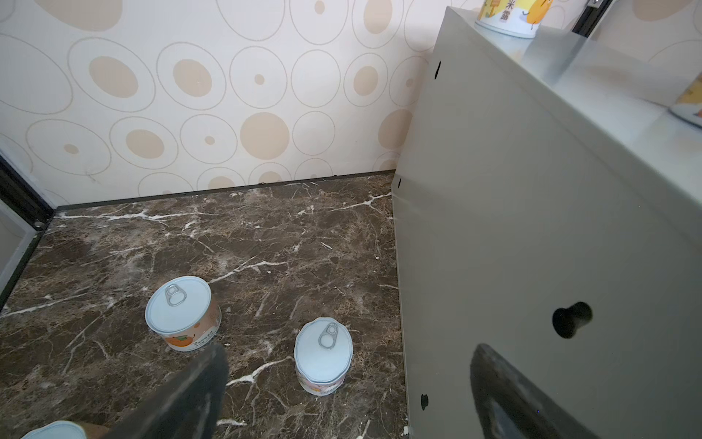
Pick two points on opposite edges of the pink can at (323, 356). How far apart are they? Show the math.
True size ≈ 7.3 cm
Edge pixels: (293, 352), (351, 361)
Apparent size = √((351 - 293)² + (361 - 352)²) = 59 px
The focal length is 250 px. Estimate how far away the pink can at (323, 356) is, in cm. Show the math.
Depth = focal length · true size / apparent size = 250 · 7.3 / 59 = 30.9 cm
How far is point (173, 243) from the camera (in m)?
0.450
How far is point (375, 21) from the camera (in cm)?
46.7
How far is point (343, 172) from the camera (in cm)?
68.6
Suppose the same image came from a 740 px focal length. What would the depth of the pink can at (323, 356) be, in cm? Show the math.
Depth = focal length · true size / apparent size = 740 · 7.3 / 59 = 91.6 cm
